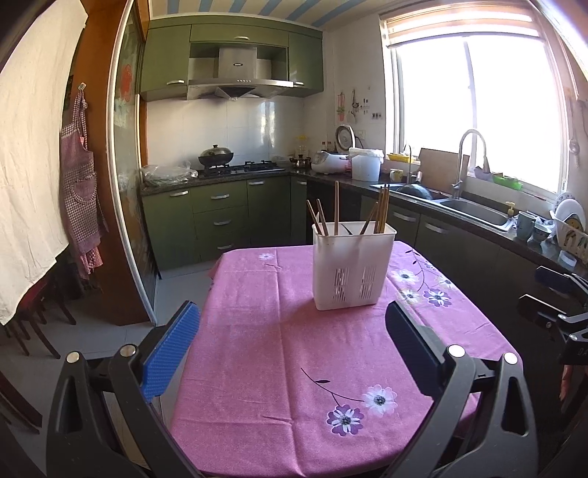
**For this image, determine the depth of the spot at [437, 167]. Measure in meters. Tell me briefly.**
Somewhere near 1.200 meters.

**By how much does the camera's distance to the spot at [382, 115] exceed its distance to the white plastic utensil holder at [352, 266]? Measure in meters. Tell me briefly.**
Something like 1.139 meters.

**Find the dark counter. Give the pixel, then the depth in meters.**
[478, 224], 0.638 meters

